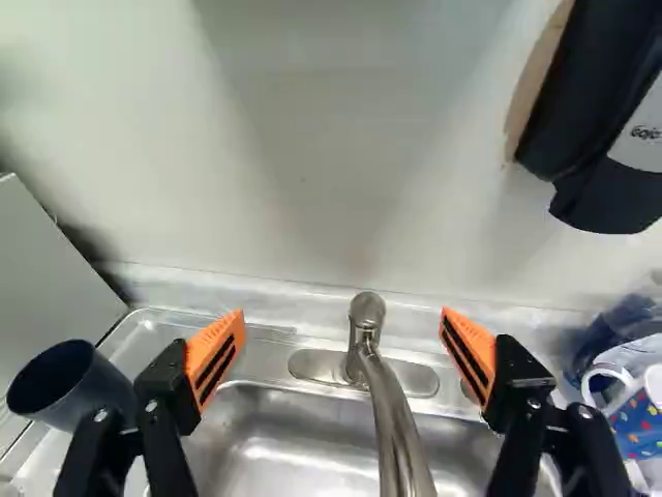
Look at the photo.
Of the point at [549, 383] and the dispenser at [610, 135], the shallower in depth is the point at [549, 383].
Comparing the faucet at [385, 399] with the point at [67, 335], the object at greater depth is the point at [67, 335].
The faucet at [385, 399] and the dispenser at [610, 135] are 268 millimeters apart.
The point at [262, 300] is at a depth of 474 millimeters.
The camera sees the point at [245, 67] at a depth of 256 millimeters.
Of the point at [278, 197] and the point at [375, 45], nearest the camera position is the point at [375, 45].
Going straight from the point at [549, 383] to the point at [67, 335] covers 608 millimeters.
